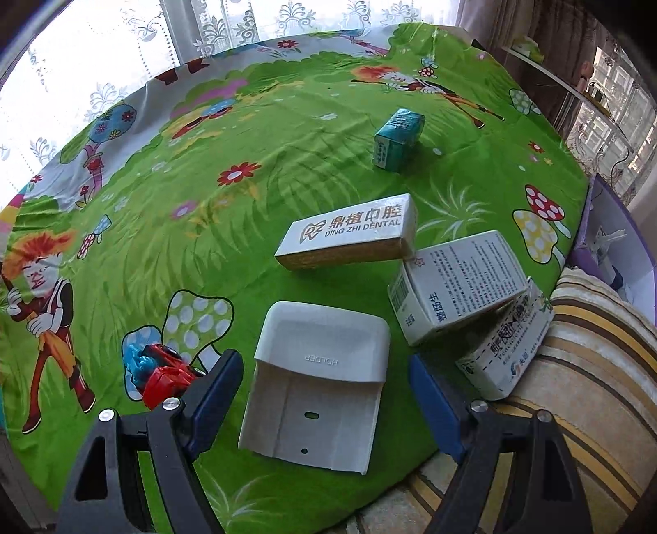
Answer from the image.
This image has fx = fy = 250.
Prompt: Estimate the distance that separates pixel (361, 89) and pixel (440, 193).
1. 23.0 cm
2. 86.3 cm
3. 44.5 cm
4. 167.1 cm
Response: 1. 23.0 cm

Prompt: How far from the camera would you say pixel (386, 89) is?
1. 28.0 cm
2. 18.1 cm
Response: 1. 28.0 cm

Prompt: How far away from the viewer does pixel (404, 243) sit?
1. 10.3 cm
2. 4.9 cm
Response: 1. 10.3 cm

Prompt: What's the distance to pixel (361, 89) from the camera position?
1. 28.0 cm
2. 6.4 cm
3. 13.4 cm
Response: 1. 28.0 cm

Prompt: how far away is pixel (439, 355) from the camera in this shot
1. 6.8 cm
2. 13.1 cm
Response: 2. 13.1 cm

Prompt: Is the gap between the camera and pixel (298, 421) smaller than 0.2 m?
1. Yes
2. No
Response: 1. Yes

